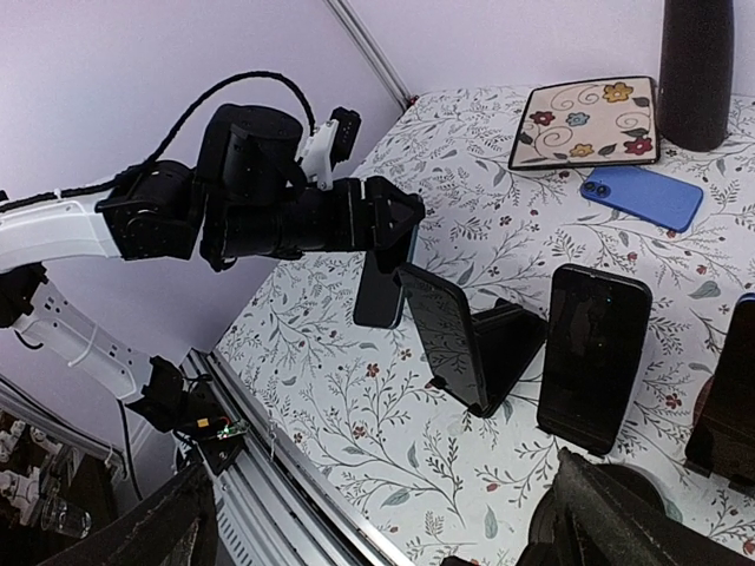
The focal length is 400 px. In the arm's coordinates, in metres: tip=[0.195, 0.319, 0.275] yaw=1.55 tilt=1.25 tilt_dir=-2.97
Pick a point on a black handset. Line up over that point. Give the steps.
Black handset: at (711, 433)
Spot straight below the gripper: (557, 534)
Offset right in the picture ≈ 0.135 m
Offset up in the picture ≈ 0.031 m
Picture right, in the arm's axes = (cos(yaw), sin(yaw)) = (cos(1.55), sin(1.55)) = (0.021, 1.000)
Picture up, in the arm's axes = (-sin(yaw), cos(yaw)) = (-1.000, 0.021)
Move = offset right × picture right + offset up × picture up = 0.135 × (0.021, 1.000) + 0.031 × (-1.000, 0.021) = (-0.028, 0.136) m
Target = tip + move = (0.195, 0.319) + (-0.028, 0.136) = (0.167, 0.455) m
Length of the move = √((-0.028)² + 0.136²) = 0.139 m
Lined up to begin with (within 0.02 m)? 0.139 ≥ 0.02, so no
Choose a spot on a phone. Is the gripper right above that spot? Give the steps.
Phone: at (658, 199)
Spot straight below the gripper: (557, 534)
Offset right in the picture ≈ 0.213 m
Offset up in the picture ≈ 0.288 m
Picture right, in the arm's axes = (cos(yaw), sin(yaw)) = (cos(1.55), sin(1.55)) = (0.021, 1.000)
Picture up, in the arm's axes = (-sin(yaw), cos(yaw)) = (-1.000, 0.021)
Move = offset right × picture right + offset up × picture up = 0.213 × (0.021, 1.000) + 0.288 × (-1.000, 0.021) = (-0.284, 0.219) m
Target = tip + move = (0.195, 0.319) + (-0.284, 0.219) = (-0.089, 0.538) m
Length of the move = √((-0.284)² + 0.219²) = 0.359 m
Lined up (within 0.02 m)? 0.359 ≥ 0.02, so no
